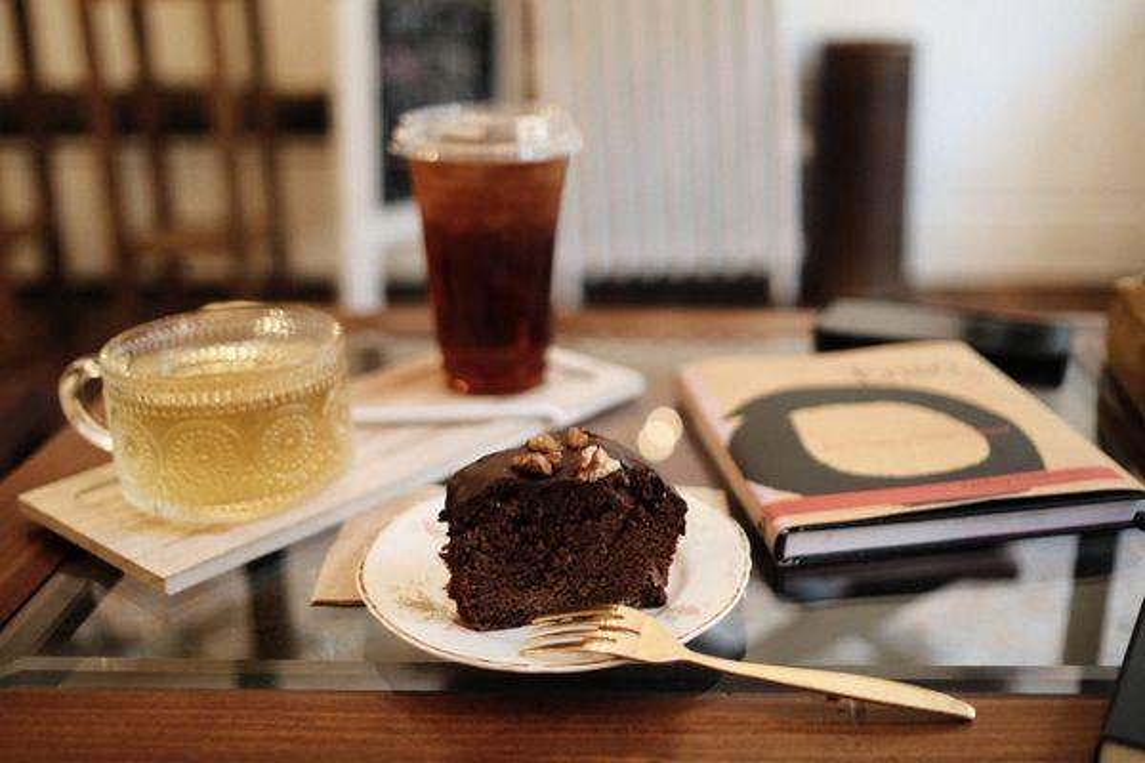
### What's the camera depth reading for the white ceramic plate? Answer in m. A rough figure will do.
0.65 meters from the camera.

### how far between the clear plastic cup located at column 489, row 233 and the chocolate cake slice located at column 558, row 531
Answer in m. A rough figure will do.
They're about 0.23 meters apart.

### How far from the camera would you say the clear plastic cup located at column 489, row 233 is? Answer in m. A rough figure will do.
The clear plastic cup located at column 489, row 233 sits about 0.86 meters away.

